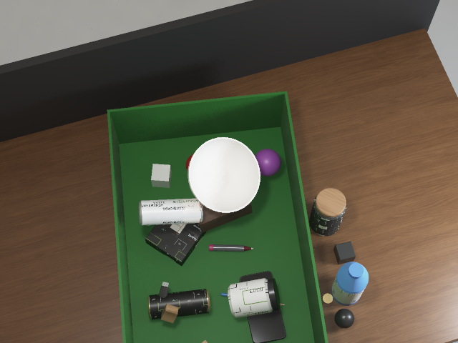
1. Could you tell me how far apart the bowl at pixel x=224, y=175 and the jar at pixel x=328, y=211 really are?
~0.8 ft
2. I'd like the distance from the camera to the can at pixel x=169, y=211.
~5.8 ft
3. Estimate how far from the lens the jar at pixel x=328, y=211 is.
~5.9 ft
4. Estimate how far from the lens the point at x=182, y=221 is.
~5.9 ft
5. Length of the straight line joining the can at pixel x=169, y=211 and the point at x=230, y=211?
~0.4 ft
